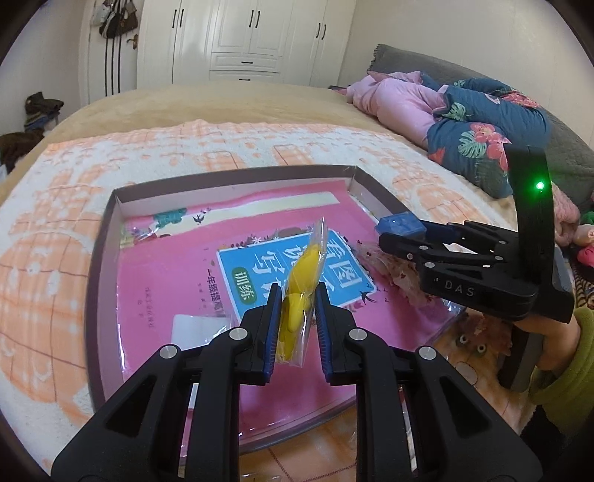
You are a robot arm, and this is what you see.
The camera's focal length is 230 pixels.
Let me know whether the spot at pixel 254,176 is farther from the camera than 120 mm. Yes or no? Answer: yes
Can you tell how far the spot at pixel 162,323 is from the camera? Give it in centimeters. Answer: 13.3
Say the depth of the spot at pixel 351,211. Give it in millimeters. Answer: 280
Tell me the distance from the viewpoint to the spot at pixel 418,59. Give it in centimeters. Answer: 124.3
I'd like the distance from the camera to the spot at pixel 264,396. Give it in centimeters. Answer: 11.5
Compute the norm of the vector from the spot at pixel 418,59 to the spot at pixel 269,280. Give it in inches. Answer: 82.5
